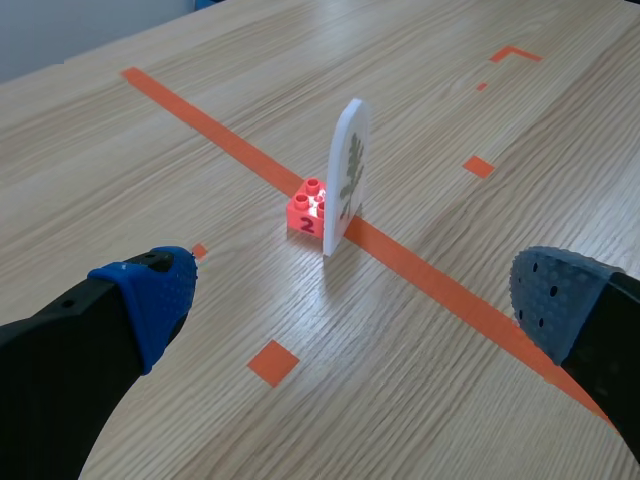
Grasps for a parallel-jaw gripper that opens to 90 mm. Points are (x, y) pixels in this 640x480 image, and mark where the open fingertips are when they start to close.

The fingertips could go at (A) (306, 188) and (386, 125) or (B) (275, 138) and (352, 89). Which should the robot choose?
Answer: A

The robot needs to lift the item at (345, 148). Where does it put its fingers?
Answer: [[325, 147], [374, 162]]

